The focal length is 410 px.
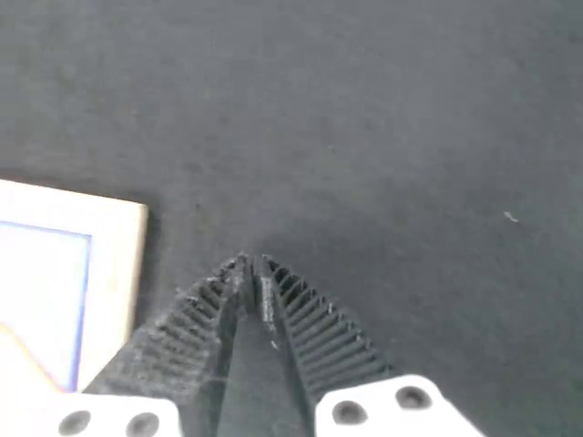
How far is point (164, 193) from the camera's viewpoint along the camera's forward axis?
0.13 m

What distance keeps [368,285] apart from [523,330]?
54mm

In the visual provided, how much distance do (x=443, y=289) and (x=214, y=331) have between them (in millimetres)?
77

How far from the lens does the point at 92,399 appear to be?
0.07 meters

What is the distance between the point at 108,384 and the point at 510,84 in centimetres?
13.7

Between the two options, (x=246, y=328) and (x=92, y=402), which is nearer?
(x=92, y=402)

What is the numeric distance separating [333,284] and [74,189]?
84mm

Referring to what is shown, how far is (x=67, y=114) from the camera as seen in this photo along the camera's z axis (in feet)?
0.41

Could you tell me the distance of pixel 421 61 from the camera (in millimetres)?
128

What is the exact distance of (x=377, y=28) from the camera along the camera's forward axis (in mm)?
127

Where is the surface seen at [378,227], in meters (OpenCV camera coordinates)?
(0.029, 0.005, 0.130)

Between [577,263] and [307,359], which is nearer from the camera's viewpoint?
[307,359]

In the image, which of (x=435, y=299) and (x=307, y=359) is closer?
(x=307, y=359)

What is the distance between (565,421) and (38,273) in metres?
0.18

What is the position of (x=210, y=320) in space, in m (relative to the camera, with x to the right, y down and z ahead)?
(-0.018, 0.026, 0.098)

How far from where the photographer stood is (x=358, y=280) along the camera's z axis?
0.13 metres

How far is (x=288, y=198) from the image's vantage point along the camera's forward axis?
0.13 metres

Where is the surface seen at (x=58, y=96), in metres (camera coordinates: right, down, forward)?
(-0.067, -0.034, 0.123)

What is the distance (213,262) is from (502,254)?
9.2 centimetres

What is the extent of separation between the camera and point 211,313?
0.10 m

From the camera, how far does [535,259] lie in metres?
0.13
